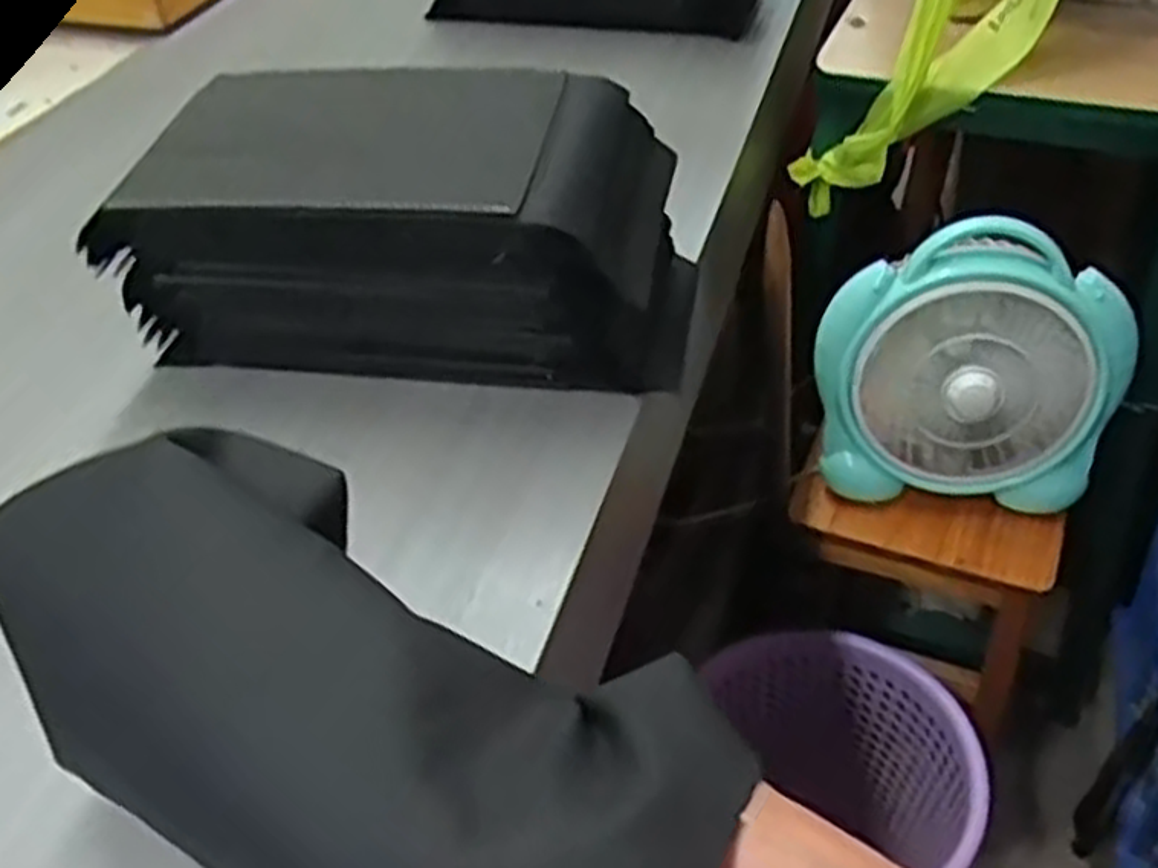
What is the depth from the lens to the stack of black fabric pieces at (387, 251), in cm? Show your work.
Edges: (78, 235), (696, 270)
Actual size across the view ≈ 35.3 cm
Size in pixels = √((696 - 78)² + (270 - 235)²) = 619 px
Focal length ≈ 1080 px
Distance from the camera = focal length × actual size / size in pixels = 1080 × 35.3 / 619 = 61.6 cm
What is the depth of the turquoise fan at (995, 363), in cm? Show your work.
Edges: (813, 363), (1137, 363)
Actual size across the view ≈ 26.2 cm
Size in pixels = 1137 - 813 = 324 px
Distance from the camera = focal length × actual size / size in pixels = 1080 × 26.2 / 324 = 87.3 cm
